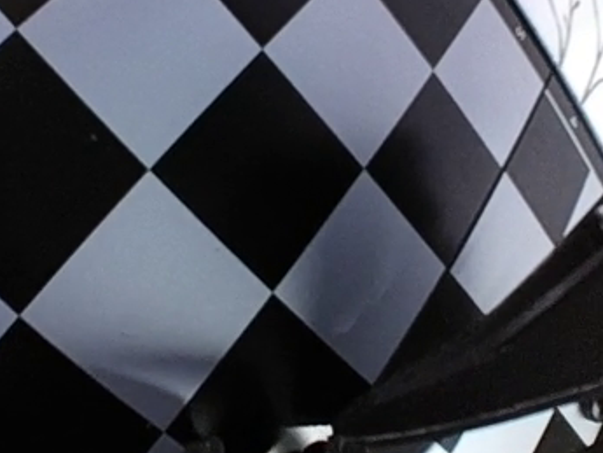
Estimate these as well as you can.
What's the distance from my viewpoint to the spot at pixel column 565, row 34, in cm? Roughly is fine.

19 centimetres

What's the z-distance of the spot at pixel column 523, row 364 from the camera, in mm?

79 millimetres

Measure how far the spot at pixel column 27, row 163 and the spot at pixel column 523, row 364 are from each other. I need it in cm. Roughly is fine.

8 centimetres

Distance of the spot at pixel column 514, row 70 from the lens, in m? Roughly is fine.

0.15 metres

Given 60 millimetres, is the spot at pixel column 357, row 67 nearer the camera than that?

nope

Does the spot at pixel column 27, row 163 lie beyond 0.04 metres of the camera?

yep

